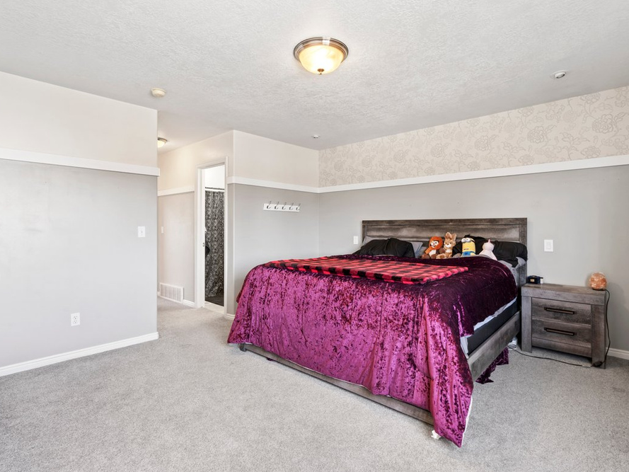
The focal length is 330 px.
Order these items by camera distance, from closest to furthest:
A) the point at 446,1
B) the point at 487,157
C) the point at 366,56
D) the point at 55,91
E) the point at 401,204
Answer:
the point at 446,1 → the point at 366,56 → the point at 55,91 → the point at 487,157 → the point at 401,204

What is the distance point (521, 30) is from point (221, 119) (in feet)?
9.78

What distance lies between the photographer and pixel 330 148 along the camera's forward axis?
523 cm

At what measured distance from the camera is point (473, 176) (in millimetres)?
3725

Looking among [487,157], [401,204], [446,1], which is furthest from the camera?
[401,204]

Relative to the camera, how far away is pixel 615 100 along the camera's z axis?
289cm

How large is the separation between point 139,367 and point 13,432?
94cm

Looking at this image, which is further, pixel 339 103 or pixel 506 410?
pixel 339 103

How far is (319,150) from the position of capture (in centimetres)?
539

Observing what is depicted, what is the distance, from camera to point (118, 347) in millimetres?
3393

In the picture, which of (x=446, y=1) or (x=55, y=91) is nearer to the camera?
(x=446, y=1)

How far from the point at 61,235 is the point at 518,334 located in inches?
171

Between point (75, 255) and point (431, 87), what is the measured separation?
358cm

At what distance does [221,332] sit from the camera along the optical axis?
3.81 meters

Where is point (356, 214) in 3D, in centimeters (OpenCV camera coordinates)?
(62, -31, 489)

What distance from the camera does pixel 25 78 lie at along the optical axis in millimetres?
2886

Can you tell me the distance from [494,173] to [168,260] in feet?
16.0

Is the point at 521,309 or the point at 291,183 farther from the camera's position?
the point at 291,183

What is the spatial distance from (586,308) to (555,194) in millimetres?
1132

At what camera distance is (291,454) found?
68.5 inches

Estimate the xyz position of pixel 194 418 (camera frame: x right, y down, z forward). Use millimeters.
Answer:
(-739, 1127, 2092)

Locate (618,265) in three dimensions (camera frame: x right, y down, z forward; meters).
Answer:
(2.73, 0.27, 2.91)

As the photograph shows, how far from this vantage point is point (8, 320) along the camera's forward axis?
2839mm
